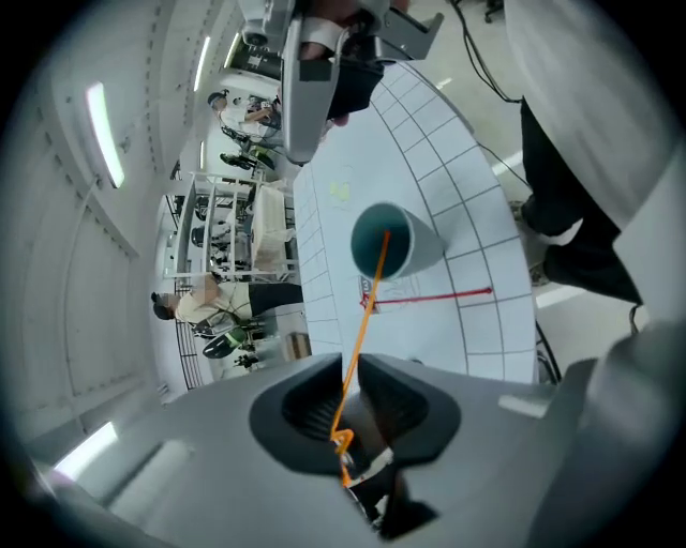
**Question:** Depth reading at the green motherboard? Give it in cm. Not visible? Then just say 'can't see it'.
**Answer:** can't see it

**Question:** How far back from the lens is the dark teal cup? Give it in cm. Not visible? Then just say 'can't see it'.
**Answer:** about 20.4 cm

